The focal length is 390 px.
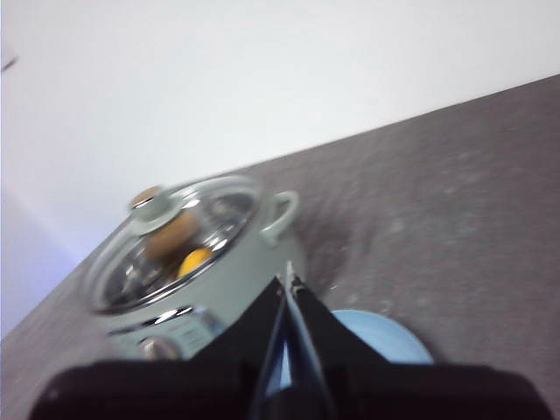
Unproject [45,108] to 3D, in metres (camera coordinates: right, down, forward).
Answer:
(-0.641, -0.267, 1.050)

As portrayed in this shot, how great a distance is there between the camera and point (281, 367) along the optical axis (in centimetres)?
11.7

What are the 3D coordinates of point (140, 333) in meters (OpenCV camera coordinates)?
(-0.138, 0.118, 0.373)

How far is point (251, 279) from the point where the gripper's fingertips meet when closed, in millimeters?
267

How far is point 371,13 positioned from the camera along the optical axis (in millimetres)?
673

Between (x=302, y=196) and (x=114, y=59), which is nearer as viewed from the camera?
(x=302, y=196)

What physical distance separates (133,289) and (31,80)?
811mm

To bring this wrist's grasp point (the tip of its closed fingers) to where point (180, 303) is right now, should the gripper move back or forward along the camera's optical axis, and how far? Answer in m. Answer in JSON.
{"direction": "forward", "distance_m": 0.232}

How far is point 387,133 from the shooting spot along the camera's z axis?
75.1cm

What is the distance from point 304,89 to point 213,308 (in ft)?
1.814

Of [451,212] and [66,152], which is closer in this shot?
[451,212]

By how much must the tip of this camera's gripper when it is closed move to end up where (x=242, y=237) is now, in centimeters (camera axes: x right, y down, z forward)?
(-4.4, 0.3, 25.6)

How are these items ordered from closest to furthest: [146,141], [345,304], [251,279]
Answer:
[251,279] → [345,304] → [146,141]

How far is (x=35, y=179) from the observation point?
127.0 cm

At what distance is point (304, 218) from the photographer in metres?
0.633

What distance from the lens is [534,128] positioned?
1.786 ft

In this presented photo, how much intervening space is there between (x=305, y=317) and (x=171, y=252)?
460mm

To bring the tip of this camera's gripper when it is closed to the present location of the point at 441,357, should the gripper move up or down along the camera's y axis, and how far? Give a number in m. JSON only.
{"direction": "down", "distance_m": 0.101}

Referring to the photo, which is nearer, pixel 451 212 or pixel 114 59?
pixel 451 212

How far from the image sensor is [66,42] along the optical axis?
0.905 metres

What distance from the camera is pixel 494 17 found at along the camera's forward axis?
2.024 feet

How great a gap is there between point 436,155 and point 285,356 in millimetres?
547

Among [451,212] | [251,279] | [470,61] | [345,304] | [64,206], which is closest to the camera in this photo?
[251,279]

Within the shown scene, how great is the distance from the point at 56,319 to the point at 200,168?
47.2 centimetres

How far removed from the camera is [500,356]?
1.035 feet

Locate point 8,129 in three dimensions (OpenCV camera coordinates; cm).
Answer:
(-80.6, -23.1, 114.4)

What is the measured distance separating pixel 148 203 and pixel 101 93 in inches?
26.76
